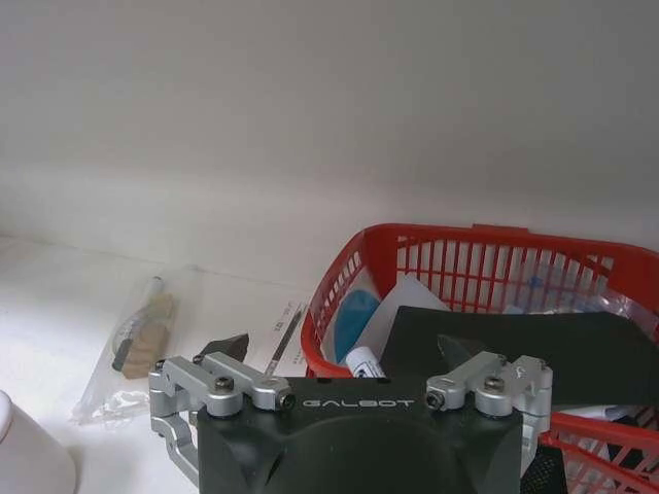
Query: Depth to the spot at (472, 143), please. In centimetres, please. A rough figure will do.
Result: That's 31 centimeters.
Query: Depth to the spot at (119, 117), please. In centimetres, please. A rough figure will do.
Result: That's 44 centimeters.
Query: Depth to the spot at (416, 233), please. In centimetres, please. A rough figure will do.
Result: That's 37 centimeters.
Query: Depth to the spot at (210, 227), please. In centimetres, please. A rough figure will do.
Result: That's 49 centimeters.
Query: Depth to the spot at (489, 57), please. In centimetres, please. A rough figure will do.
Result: That's 28 centimeters.
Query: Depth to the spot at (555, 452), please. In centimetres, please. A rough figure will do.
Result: That's 21 centimeters.
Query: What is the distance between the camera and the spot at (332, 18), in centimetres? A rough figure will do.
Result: Close to 30 centimeters.
